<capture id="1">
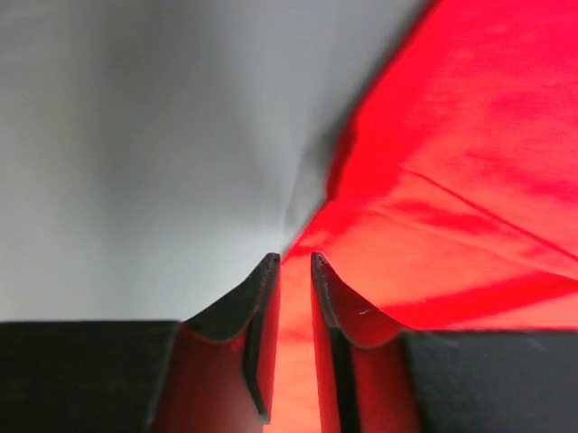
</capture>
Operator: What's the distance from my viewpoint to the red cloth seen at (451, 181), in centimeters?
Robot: 15.3 cm
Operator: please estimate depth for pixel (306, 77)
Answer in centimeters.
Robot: 12.4 cm
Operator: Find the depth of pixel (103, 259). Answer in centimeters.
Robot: 15.9 cm
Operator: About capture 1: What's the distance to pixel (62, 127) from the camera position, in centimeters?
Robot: 12.4 cm
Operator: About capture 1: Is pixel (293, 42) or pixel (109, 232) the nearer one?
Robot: pixel (293, 42)
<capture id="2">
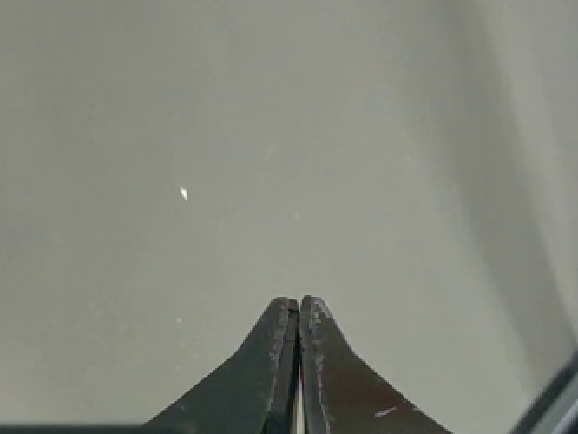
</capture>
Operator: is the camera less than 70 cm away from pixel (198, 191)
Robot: yes
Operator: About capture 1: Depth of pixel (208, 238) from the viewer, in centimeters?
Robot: 15.9 cm
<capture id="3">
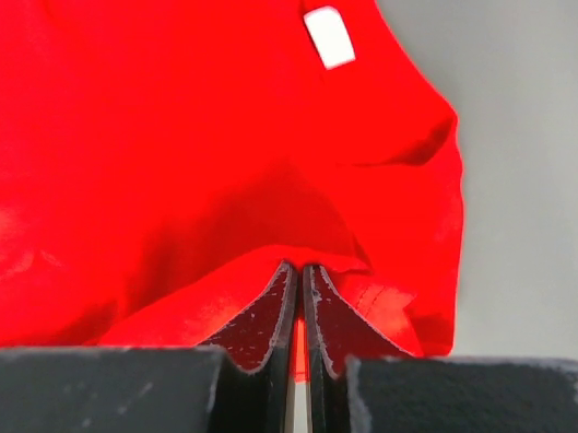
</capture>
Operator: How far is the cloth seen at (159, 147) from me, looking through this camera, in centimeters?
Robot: 23.1 cm
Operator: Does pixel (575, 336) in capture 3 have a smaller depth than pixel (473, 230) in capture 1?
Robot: no
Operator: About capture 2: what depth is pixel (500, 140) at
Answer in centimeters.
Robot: 55.1 cm
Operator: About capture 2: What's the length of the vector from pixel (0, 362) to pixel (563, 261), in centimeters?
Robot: 47.3 cm
